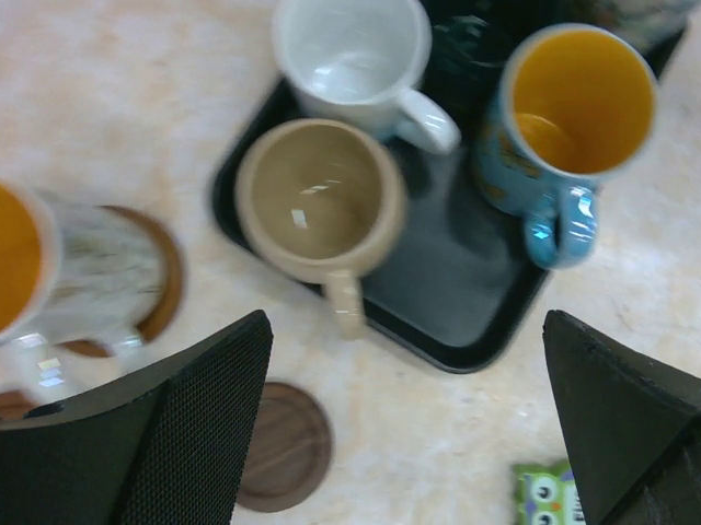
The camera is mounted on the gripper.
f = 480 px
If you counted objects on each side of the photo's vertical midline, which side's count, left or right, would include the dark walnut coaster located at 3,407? Left
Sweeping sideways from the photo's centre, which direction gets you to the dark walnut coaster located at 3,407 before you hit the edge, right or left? Left
